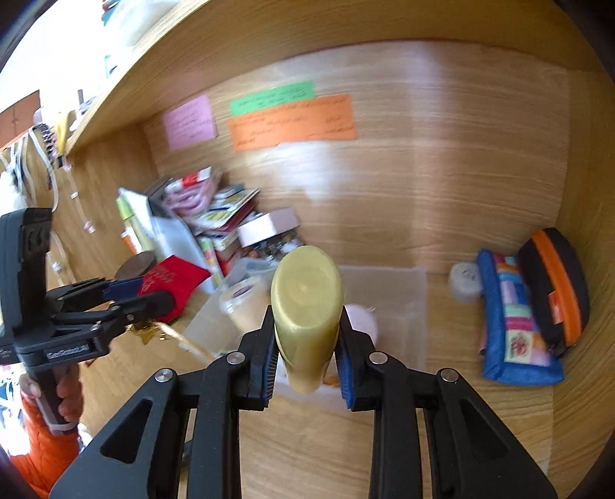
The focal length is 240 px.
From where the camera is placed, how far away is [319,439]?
18.8cm

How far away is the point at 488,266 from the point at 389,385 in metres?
0.291

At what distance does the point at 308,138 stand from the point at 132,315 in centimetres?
30.0

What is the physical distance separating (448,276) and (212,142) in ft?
1.525

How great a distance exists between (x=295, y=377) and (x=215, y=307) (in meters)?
0.211

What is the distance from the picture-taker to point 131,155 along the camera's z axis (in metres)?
0.393

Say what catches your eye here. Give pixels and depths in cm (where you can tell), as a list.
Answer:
- black-orange case [554,284]
- blue pencil case [515,323]
- cream jar [246,303]: 26.6 cm
- gold sunscreen bottle [306,307]: 7.5 cm
- bin [408,307]: 28.8 cm

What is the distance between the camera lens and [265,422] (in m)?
0.211

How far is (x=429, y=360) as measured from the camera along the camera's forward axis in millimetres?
234

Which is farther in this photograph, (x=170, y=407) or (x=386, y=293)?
(x=386, y=293)

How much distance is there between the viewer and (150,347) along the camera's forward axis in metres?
0.318

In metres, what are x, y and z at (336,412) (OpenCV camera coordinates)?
(0.034, 0.167, 0.210)

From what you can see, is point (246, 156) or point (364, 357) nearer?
point (364, 357)

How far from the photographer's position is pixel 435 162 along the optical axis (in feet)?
0.832

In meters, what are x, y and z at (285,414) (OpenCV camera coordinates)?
(-0.021, 0.174, 0.217)

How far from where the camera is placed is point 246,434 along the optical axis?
0.200 meters

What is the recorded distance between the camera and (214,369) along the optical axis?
0.210 feet

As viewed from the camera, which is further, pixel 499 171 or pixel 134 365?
pixel 134 365
